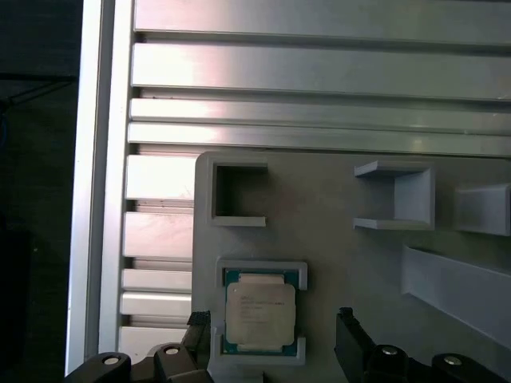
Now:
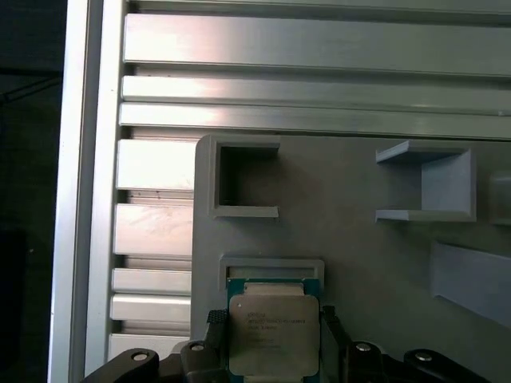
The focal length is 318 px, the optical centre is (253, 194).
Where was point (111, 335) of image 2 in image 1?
[121, 328]
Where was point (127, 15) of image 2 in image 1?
[134, 44]
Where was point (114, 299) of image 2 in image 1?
[124, 296]
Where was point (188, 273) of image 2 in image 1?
[189, 273]
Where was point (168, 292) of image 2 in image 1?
[172, 290]
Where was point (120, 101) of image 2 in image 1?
[128, 121]
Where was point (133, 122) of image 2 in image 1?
[140, 140]
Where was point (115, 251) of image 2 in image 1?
[124, 254]
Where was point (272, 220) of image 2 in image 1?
[262, 228]
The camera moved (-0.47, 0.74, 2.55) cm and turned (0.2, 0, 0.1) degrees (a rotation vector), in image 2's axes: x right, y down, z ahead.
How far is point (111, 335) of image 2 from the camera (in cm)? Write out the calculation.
Same point in image 1: (121, 328)
Lens distortion: small
Corrected for the turn = (121, 328) rotated by (-0.2, 0, -0.1) degrees = (121, 330)
Shift in x = 121 - 111 = 10 px
Pixels from centre = 121 - 253 = -132 px
Depth = (focal length * move right - pixels from centre * move ahead) / shift = (318 * (-0.47) - (-132) * 2.55) / 10 = (-149.46 - (-336.6)) / 10 = 187.14 / 10 = 18.7 cm
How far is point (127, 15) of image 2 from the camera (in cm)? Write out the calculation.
Same point in image 1: (134, 44)
Lens distortion: small
Corrected for the turn = (134, 44) rotated by (-0.2, 0, -0.1) degrees = (134, 46)
Shift in y = 46 - 15 = 31 px
Pixels from centre = 46 - 194 = -148 px
Depth = (focal length * move down - pixels from centre * move ahead) / shift = (318 * 0.74 - (-148) * 2.55) / 31 = (235.32 - (-377.4)) / 31 = 612.72 / 31 = 19.8 cm
